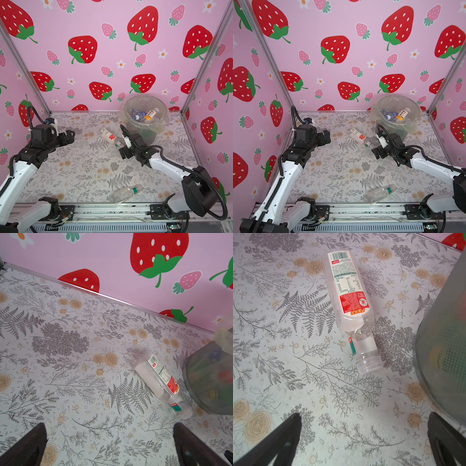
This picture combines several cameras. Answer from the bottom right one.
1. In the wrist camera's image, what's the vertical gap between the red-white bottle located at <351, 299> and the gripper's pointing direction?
5.7 centimeters up
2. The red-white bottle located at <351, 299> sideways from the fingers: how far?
1.7 centimeters left
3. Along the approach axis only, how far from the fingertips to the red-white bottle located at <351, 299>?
14.7 centimeters
